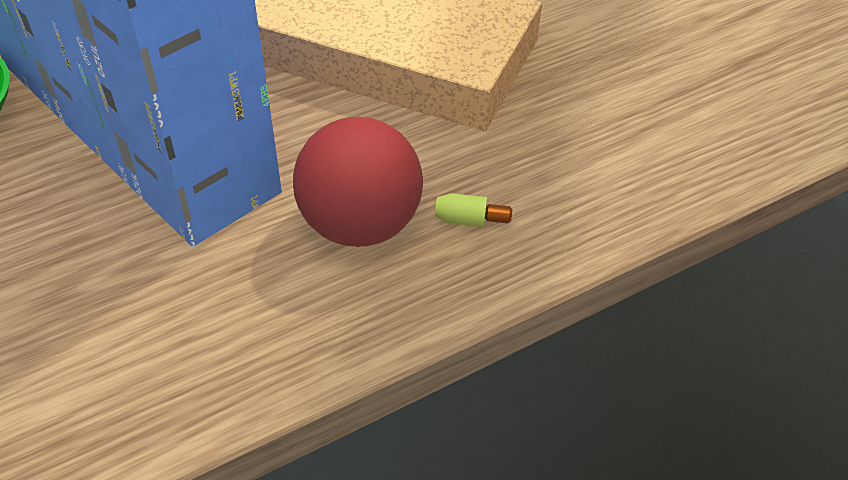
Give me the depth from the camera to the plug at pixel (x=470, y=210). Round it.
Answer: 18 in or so.
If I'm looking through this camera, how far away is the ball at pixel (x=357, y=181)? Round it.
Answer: Close to 17 in.
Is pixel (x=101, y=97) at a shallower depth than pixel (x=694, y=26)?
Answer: Yep
